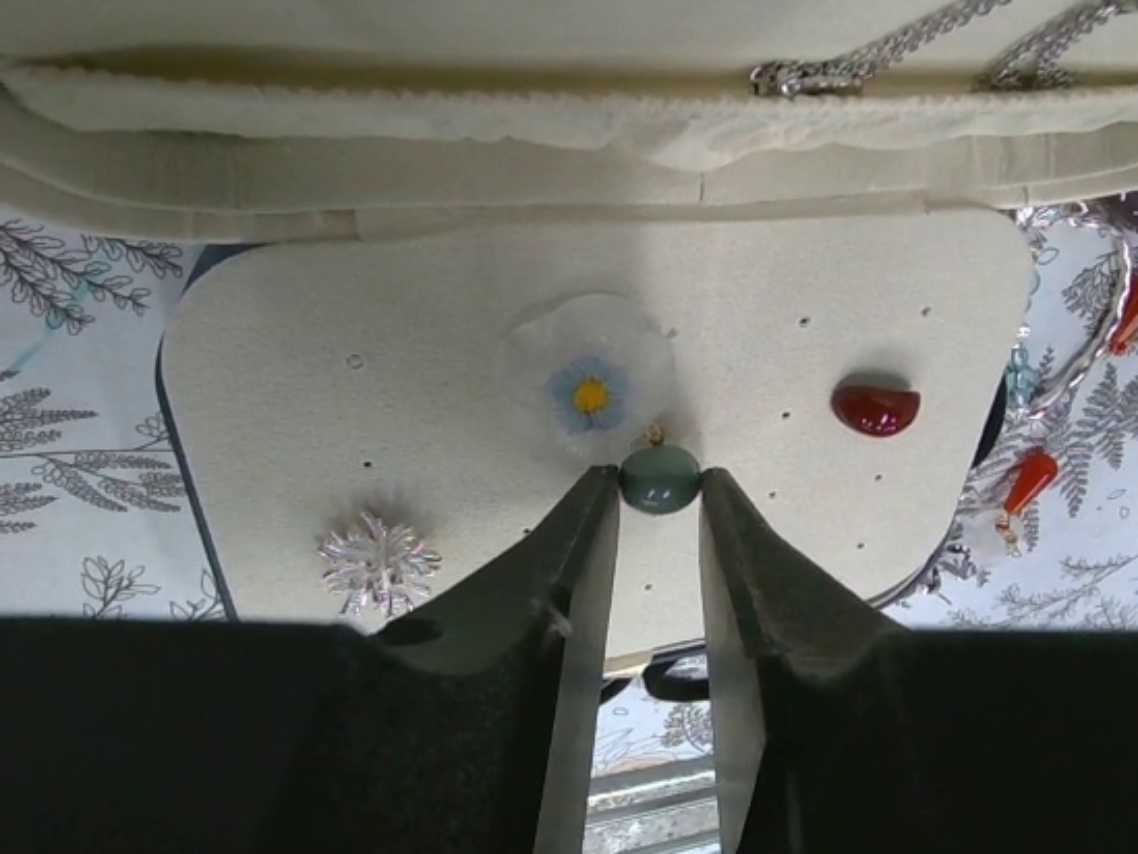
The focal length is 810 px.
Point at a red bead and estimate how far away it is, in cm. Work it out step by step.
Pixel: (877, 411)
Edge pixels: (833, 405), (915, 416)
Span in the image = sqrt((915 - 833)**2 + (416 - 405)**2) = 83 px
True span ~ 1.7 cm
Depth = focal length * true span / span in the image = 810 * 1.7 / 83 = 16.6 cm
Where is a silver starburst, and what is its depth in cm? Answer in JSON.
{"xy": [380, 560], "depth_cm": 14.3}
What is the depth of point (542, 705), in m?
0.070
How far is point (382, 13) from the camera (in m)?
0.073
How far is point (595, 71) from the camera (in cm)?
9.3
